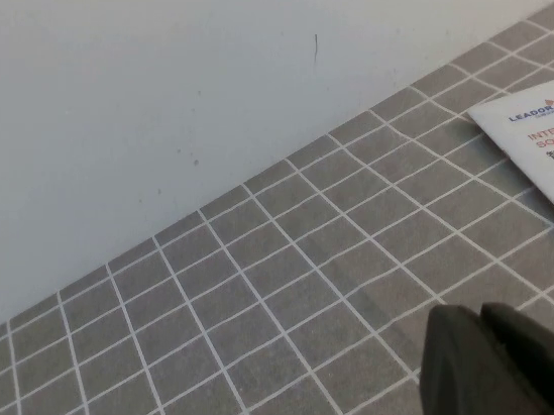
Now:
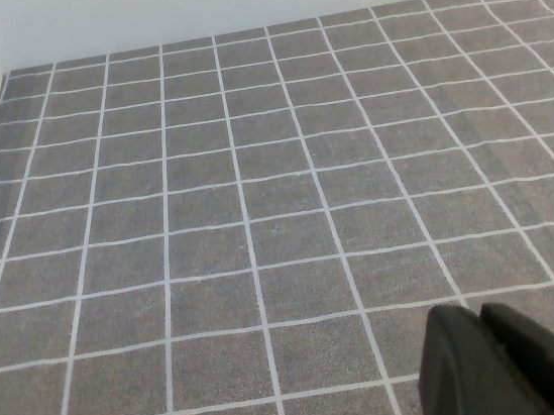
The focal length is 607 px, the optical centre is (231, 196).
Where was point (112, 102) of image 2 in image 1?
[26, 385]
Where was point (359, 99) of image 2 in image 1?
[264, 298]
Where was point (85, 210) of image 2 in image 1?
out of view
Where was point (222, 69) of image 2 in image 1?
[126, 302]
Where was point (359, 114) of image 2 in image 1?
[269, 318]
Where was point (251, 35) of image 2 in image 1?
[143, 249]
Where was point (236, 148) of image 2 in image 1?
[164, 405]
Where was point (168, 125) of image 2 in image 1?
[89, 397]
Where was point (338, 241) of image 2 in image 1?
out of view
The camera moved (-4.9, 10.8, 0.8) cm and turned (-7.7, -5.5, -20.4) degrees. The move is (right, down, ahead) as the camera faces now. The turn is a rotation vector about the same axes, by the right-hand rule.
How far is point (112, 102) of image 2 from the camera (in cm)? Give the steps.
Same point in image 1: (26, 385)
Lens distortion: small
With the camera's turn undone = (26, 385) rotated by (7.7, 5.5, 20.4) degrees = (56, 228)
Parallax in y = 228 - 102 = 126 px
Pixels from centre = 228 - 196 = 32 px
Depth = (focal length * move down - pixels from centre * move ahead) / parallax = (607 * 10.8 - 32 * 0.8) / 126 = (6555.6 - 25.6) / 126 = 6530 / 126 = 51.8 cm
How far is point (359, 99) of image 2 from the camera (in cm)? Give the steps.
Same point in image 1: (264, 298)
Lens distortion: small
With the camera's turn undone = (264, 298) rotated by (7.7, 5.5, 20.4) degrees = (298, 233)
Parallax in y = 233 - 99 = 134 px
Pixels from centre = 233 - 196 = 37 px
Depth = (focal length * move down - pixels from centre * move ahead) / parallax = (607 * 10.8 - 37 * 0.8) / 134 = (6555.6 - 29.6) / 134 = 6526 / 134 = 48.7 cm
